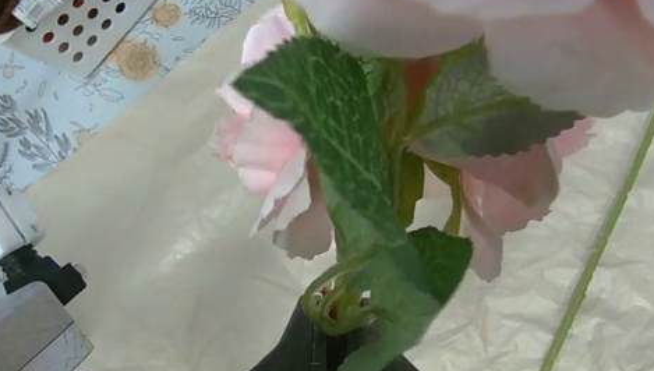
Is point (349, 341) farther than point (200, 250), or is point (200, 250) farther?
point (200, 250)

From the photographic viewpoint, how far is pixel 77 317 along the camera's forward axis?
1.322 ft

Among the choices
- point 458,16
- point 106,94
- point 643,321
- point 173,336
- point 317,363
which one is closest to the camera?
point 458,16

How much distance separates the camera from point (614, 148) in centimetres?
34.9

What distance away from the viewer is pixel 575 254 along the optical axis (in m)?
0.341

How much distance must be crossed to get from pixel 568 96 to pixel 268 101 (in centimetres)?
3.8

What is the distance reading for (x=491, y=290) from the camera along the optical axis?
34.9 centimetres

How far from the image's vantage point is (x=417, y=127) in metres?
0.094

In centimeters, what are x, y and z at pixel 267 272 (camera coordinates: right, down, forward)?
(-3.8, 5.6, 38.1)

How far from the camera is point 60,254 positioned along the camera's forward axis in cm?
41.8

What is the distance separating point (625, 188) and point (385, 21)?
314 millimetres

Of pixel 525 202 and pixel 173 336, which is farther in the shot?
pixel 173 336

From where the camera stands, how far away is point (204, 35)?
434 mm

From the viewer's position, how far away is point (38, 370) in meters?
0.144

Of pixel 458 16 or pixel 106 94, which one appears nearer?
pixel 458 16

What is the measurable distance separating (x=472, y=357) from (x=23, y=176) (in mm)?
340

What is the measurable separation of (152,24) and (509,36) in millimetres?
413

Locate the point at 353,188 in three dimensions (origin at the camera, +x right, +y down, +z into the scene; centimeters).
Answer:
(0.4, 0.1, 8.1)

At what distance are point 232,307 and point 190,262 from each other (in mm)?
43

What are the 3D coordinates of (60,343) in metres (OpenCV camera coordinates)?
(-0.068, 0.040, 0.152)

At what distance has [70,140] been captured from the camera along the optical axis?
442 millimetres

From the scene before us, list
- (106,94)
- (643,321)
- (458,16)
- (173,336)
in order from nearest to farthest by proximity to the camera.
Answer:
1. (458,16)
2. (643,321)
3. (173,336)
4. (106,94)

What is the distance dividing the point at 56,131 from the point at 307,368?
1.337 feet
